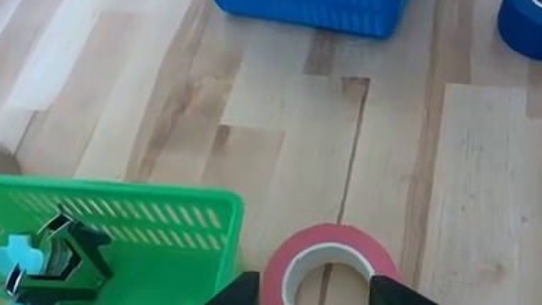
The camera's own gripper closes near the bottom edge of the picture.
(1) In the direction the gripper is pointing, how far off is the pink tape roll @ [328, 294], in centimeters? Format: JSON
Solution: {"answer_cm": 10.1}
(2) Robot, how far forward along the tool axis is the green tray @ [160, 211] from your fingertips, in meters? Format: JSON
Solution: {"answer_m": 0.104}
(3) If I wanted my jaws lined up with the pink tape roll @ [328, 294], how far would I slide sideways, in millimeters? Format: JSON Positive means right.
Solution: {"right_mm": 17}
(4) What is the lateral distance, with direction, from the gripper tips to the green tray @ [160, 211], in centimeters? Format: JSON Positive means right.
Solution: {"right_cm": -6.4}
